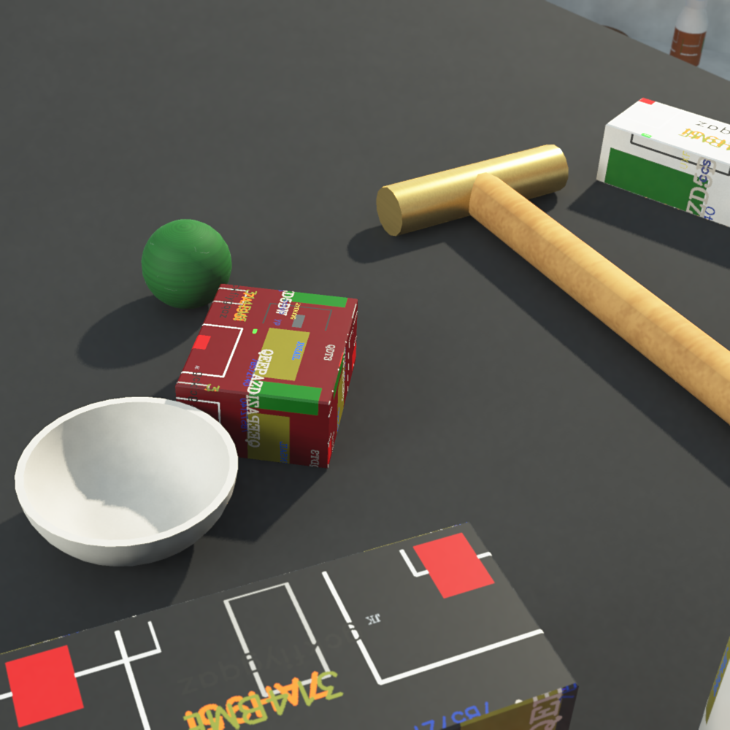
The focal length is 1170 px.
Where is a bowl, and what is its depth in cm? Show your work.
Location: (127, 479)
Endpoints: (15, 481), (234, 481)
Span in the image = 234 - 15 = 219 px
True span ≈ 8.0 cm
Distance = focal length × true span / span in the image = 1170 × 8.0 / 219 = 42.7 cm
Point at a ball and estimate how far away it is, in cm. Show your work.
Location: (185, 263)
Endpoints: (157, 297), (214, 229)
Span in the image = √((214 - 157)² + (297 - 229)²) = 89 px
True span ≈ 4.2 cm
Distance = focal length × true span / span in the image = 1170 × 4.2 / 89 = 55.2 cm
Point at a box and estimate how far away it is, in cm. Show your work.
Location: (274, 371)
Endpoints: (185, 364), (349, 384)
Span in the image = √((349 - 185)² + (384 - 364)²) = 165 px
True span ≈ 7.3 cm
Distance = focal length × true span / span in the image = 1170 × 7.3 / 165 = 51.8 cm
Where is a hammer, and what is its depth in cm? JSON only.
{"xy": [562, 259], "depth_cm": 57.6}
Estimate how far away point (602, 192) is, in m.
0.674
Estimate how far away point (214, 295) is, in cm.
55.4
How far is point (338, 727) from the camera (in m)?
0.311
